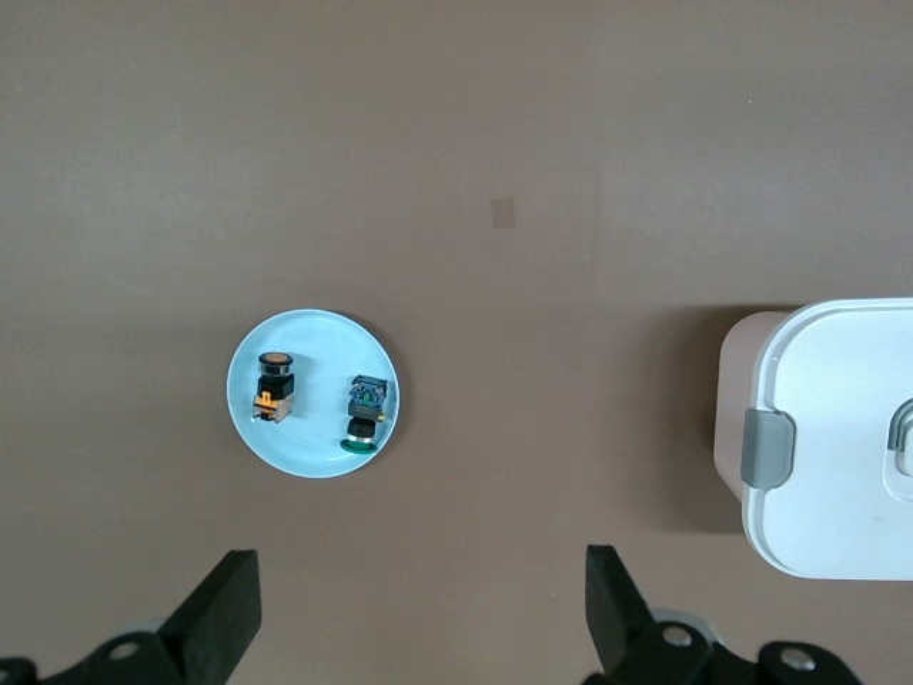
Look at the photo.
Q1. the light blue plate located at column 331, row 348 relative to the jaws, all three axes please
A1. 5.1 inches to the left, then 1.0 inches up, then 16.9 inches forward

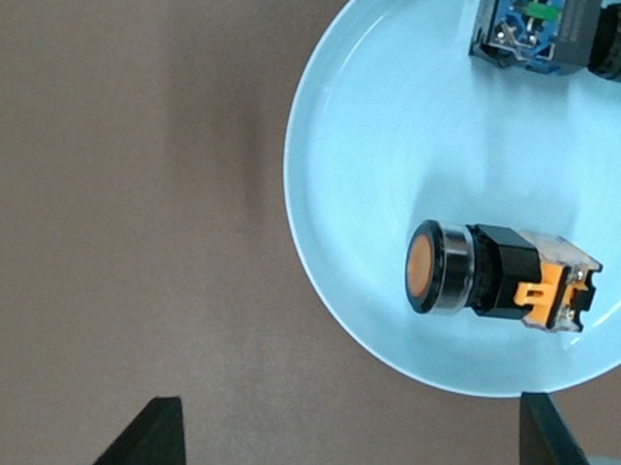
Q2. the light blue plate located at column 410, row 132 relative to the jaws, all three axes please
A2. 0.7 inches to the right, then 3.1 inches up, then 2.8 inches forward

